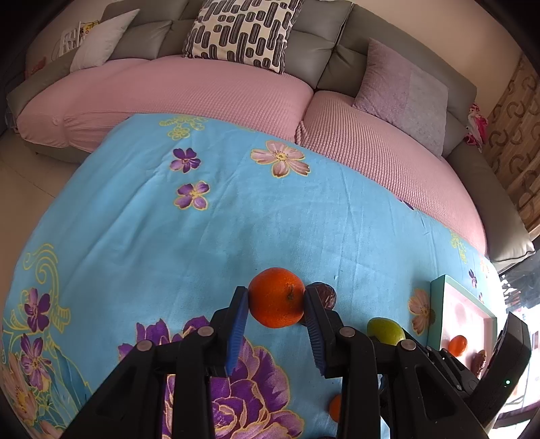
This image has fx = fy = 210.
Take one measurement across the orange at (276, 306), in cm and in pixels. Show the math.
Actual span: about 3.8 cm
Edge pixels: (276, 267), (276, 328)
Apparent span = 328 - 267 = 61 px
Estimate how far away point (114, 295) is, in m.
0.143
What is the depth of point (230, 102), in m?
0.367
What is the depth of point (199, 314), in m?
0.164
